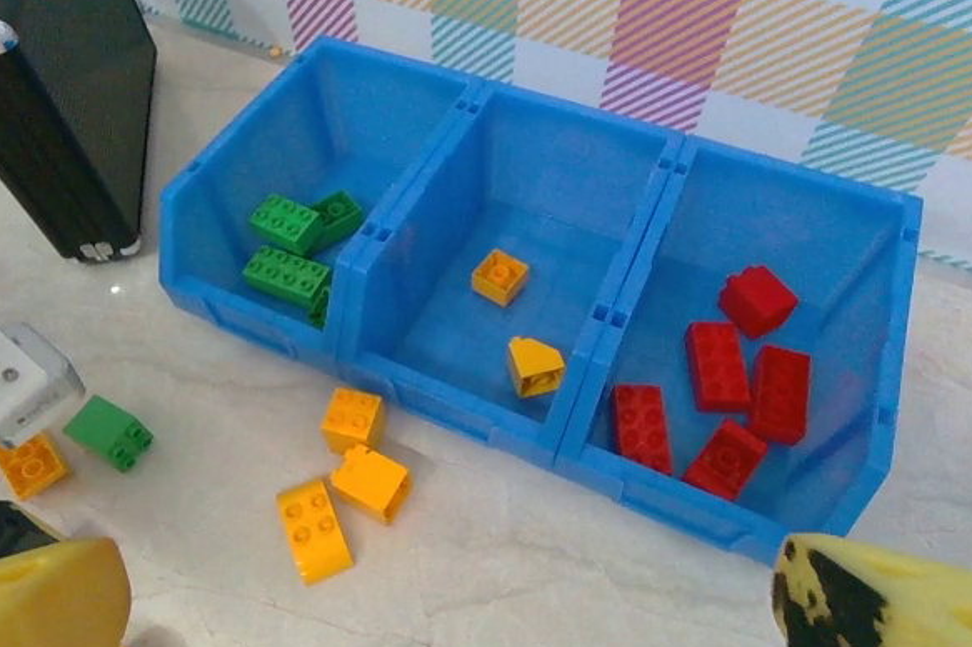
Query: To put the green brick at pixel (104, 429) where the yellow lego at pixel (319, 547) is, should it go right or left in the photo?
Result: right
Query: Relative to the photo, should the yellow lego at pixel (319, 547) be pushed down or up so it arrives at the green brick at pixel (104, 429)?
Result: up
